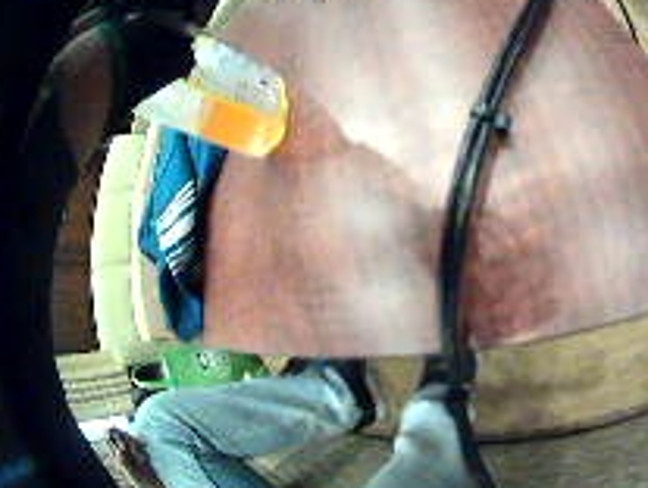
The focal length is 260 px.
Of the pair pixel (345, 10) and pixel (546, 161), the one farther out is pixel (345, 10).
Of the pair pixel (355, 104) and pixel (530, 195), the one farther out is pixel (355, 104).
Of the pair pixel (433, 35) and pixel (527, 283), the one farther out is pixel (433, 35).
The z-distance from the camera to pixel (502, 70) is nine centimetres.
The 3D distance between pixel (546, 161) and pixel (345, 10) comes to twenty-two centimetres.
distance from pixel (433, 35) to pixel (530, 195) is roughly twelve centimetres
